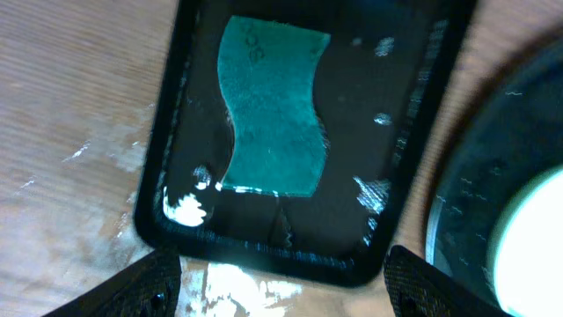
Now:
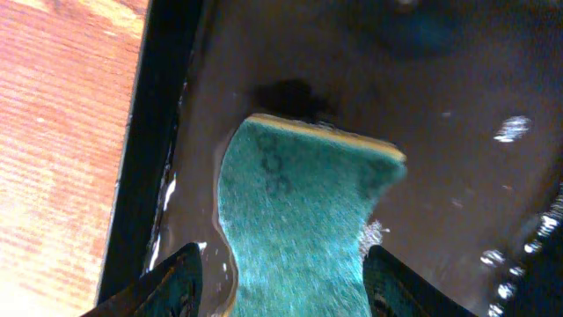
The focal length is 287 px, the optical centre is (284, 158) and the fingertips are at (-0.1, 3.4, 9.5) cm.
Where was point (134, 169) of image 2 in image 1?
[171, 59]
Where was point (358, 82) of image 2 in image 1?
[303, 1]
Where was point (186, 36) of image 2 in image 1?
out of view
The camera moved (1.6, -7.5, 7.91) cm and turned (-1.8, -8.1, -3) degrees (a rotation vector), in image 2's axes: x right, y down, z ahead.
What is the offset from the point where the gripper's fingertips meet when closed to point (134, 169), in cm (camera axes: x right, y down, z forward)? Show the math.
Same point in image 1: (171, 59)
Lens distortion: small
Without the rotation = (171, 59) rotated by (1.8, 8.1, 3) degrees = (220, 49)
Disparity in y = 49 - 169 = -120 px
Pixels from centre = 49 - 158 = -109 px
Depth = (focal length × move down - pixels from centre × move ahead) / disparity = (287 × (-7.5) - (-109) × 7.91) / (-120) = (-2152.5 - (-862.19)) / (-120) = -1290.31 / (-120) = 10.8 cm
Right of the camera = (x - centre x) × depth / focal length = (134 - 284) × 10.8 / 287 = -5.6 cm
Down from the camera = (y - centre y) × depth / focal length = (169 - 158) × 10.8 / 287 = 0.4 cm
From the fingertips = (right, down, depth) - fingertips = (-5.6, 0.4, 10.8) - (-0.1, 3.4, 9.5) = (-5.5, -3.0, 1.3) cm
Is that point where the fingertips would close? no
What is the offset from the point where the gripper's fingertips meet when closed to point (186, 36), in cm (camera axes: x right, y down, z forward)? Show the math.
Same point in image 1: out of view, so can't triangulate
Estimated depth ≈ 11.3 cm
Right of the camera = (x - centre x) × depth / focal length = (186 - 284) × 11.3 / 287 = -3.9 cm
Down from the camera = (y - centre y) × depth / focal length = (36 - 158) × 11.3 / 287 = -4.8 cm
From the fingertips = (right, down, depth) - fingertips = (-3.9, -4.8, 11.3) - (-0.1, 3.4, 9.5) = (-3.8, -8.2, 1.8) cm
Is that point where the fingertips would close? no
